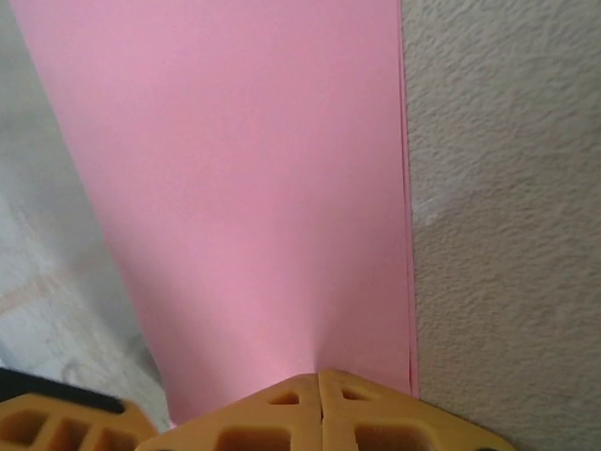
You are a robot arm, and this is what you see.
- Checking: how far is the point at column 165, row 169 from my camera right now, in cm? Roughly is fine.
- That's 10 cm.
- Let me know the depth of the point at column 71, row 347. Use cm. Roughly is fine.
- Roughly 27 cm from the viewpoint.
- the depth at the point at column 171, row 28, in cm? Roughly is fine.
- 8 cm, roughly.
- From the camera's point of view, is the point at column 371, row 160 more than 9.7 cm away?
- nope
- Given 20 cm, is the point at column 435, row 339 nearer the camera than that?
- yep
